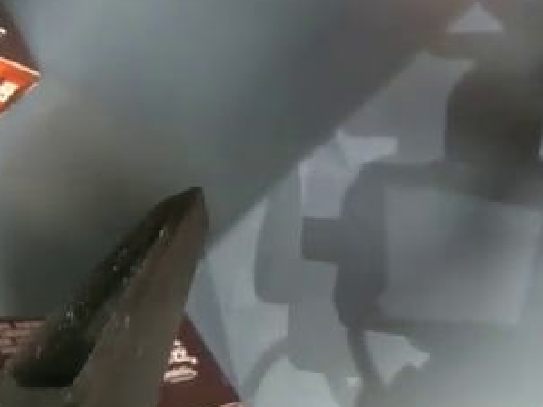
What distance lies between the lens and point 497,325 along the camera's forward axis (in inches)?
6.92

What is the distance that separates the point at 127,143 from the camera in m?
0.253

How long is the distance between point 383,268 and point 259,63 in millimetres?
91

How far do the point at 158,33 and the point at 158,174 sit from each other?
0.057 meters

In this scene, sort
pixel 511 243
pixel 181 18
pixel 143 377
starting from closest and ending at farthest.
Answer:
pixel 143 377
pixel 511 243
pixel 181 18

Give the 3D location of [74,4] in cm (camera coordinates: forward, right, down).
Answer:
(27.5, -8.1, -8.4)

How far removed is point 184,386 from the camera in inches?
7.81

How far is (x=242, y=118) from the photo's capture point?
0.750ft

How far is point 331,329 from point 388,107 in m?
0.080

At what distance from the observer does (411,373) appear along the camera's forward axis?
0.613 feet

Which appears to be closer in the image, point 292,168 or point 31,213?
point 292,168

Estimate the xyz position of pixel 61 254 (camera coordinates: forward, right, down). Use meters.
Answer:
(0.263, -0.085, 0.022)

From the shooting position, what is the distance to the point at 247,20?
233 millimetres

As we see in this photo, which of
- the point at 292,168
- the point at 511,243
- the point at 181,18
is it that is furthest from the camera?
the point at 181,18

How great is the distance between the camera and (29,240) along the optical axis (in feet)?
0.890

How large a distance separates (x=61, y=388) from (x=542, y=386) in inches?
5.62

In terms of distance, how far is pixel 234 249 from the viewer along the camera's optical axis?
8.81 inches

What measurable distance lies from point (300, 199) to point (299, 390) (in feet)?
0.223

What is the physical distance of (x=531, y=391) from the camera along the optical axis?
168 mm

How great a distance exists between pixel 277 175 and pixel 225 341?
2.53 inches

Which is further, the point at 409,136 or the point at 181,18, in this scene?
the point at 181,18

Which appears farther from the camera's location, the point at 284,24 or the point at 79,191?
the point at 79,191

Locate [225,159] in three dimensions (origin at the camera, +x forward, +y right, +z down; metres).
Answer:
(0.230, -0.016, -0.016)
